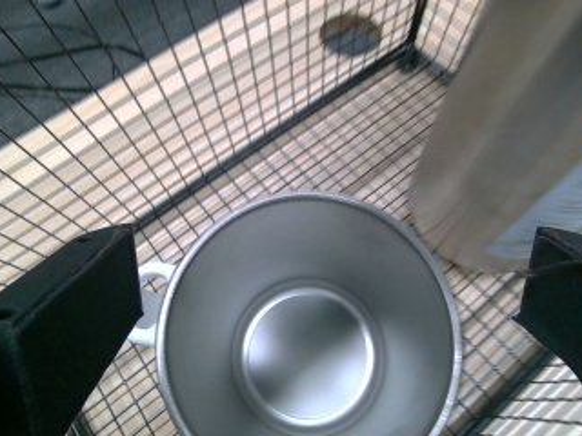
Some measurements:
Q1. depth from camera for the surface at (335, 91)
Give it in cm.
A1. 28.3 cm, roughly.

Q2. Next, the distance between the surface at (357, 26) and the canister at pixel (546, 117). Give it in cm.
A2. Somewhere around 23.9 cm.

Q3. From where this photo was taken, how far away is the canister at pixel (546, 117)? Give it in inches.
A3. I'd say 4.6 in.

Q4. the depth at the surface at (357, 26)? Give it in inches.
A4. 12.5 in or so.

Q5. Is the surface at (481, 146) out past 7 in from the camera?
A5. No

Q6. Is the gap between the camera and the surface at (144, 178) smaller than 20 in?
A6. Yes

